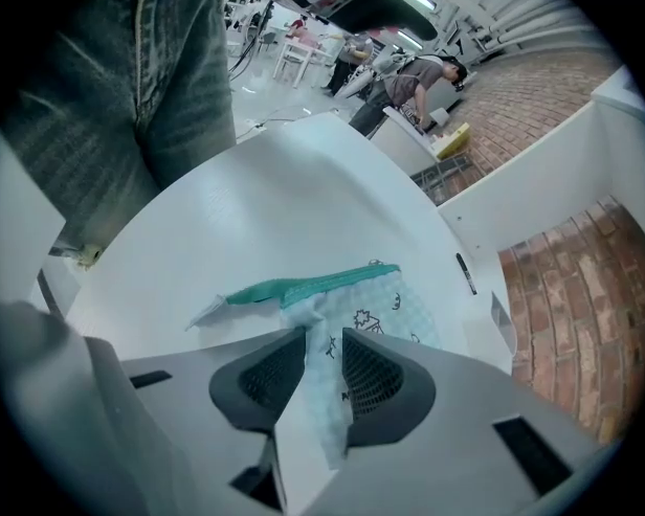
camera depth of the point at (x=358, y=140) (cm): 30.6
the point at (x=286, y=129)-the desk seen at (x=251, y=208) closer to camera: desk seen at (x=251, y=208)
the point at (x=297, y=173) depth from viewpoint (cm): 18.9
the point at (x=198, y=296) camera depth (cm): 10.3
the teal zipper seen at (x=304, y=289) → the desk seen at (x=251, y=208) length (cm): 9.5
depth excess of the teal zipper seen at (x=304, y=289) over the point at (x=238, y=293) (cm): 2.4
